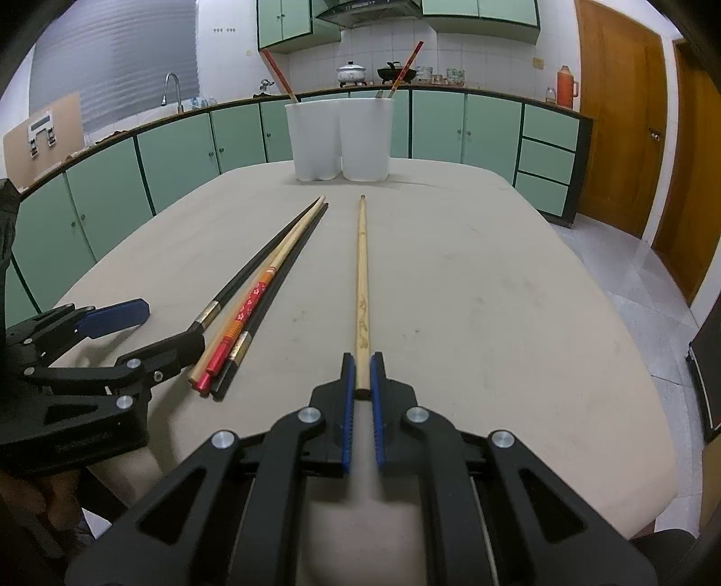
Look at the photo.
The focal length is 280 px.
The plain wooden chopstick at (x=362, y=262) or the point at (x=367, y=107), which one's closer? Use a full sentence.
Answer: Looking at the point at (x=367, y=107) and the plain wooden chopstick at (x=362, y=262), the camera sits closer to the plain wooden chopstick at (x=362, y=262).
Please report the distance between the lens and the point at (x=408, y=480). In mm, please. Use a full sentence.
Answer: The point at (x=408, y=480) has a depth from the camera of 88 mm.
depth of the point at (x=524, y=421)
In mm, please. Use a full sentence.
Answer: The point at (x=524, y=421) is at a depth of 101 mm.
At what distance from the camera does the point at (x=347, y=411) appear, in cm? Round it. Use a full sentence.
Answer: The distance from the camera to the point at (x=347, y=411) is 8 cm.
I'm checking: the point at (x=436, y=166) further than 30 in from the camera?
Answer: no
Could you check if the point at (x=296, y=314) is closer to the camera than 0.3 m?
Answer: yes
